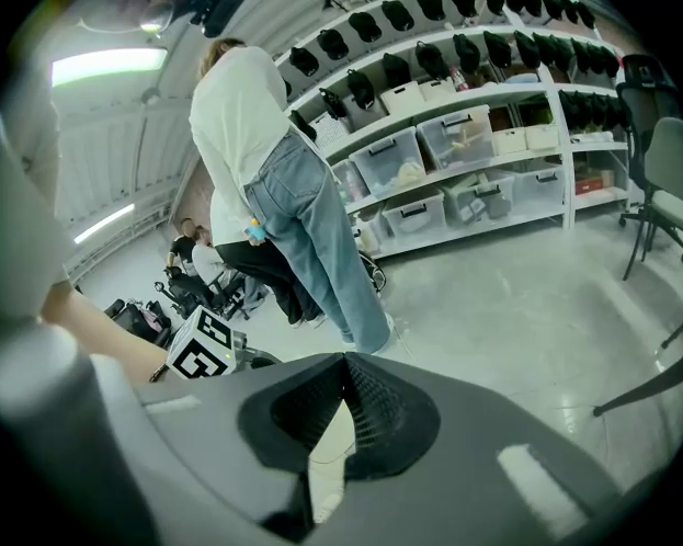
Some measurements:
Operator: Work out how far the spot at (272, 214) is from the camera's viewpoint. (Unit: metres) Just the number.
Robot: 0.534
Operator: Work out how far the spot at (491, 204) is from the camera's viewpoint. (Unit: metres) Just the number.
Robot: 0.785
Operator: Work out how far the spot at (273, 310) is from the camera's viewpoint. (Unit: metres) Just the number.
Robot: 1.720
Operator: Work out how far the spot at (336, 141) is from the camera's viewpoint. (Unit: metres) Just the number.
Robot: 0.938
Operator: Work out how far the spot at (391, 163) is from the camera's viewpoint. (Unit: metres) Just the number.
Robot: 0.869
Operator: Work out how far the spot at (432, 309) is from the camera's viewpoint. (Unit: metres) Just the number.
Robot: 0.824
